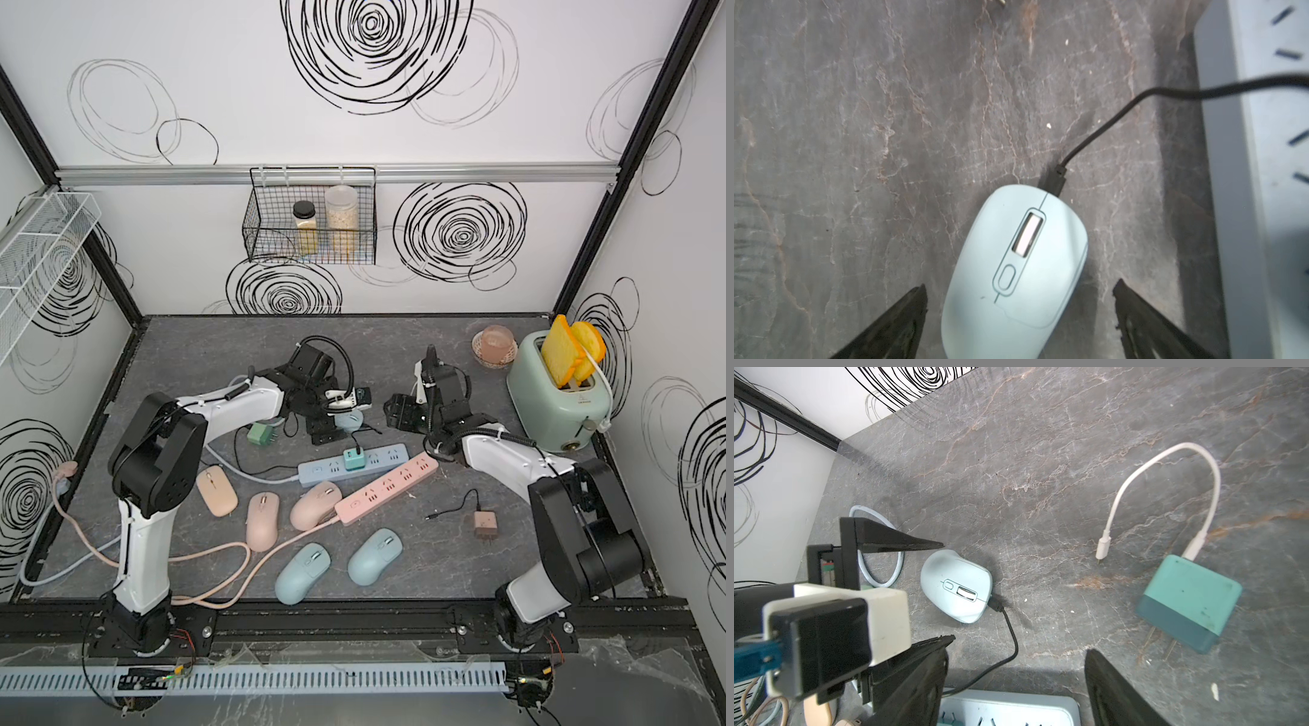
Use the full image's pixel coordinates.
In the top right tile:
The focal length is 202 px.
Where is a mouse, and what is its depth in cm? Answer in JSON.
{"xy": [1015, 260], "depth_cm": 9.2}
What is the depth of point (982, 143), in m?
0.132
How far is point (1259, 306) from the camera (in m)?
0.075
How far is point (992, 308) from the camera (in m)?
0.089
